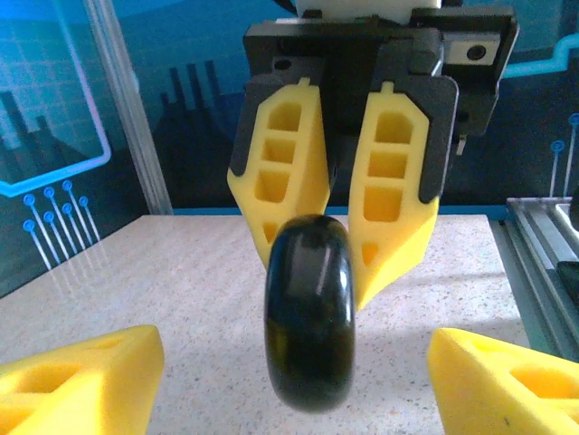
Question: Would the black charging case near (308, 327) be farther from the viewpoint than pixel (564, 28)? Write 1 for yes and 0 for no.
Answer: 0

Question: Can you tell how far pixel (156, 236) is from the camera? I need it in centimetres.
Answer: 67.9 centimetres

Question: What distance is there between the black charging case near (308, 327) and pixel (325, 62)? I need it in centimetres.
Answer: 9.0 centimetres

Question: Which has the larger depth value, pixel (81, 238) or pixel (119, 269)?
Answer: Pixel (81, 238)

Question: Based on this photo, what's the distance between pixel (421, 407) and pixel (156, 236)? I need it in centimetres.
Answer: 55.4 centimetres

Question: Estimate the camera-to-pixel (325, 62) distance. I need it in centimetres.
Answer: 11.9 centimetres

